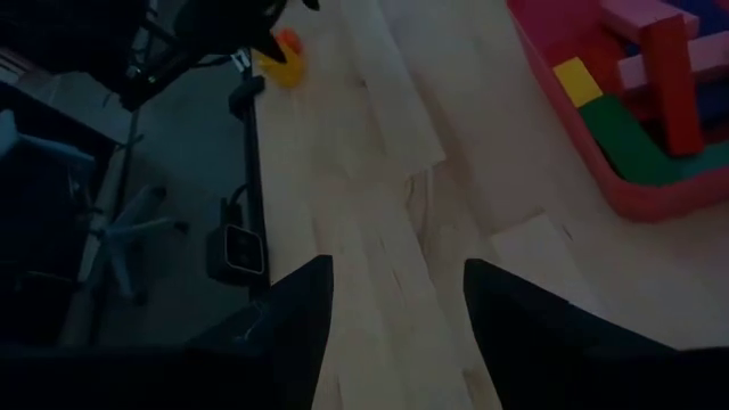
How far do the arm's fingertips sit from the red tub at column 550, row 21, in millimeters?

About 271 millimeters

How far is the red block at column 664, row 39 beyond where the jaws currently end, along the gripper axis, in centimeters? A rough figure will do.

About 12 centimeters

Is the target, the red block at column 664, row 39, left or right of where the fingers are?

Right

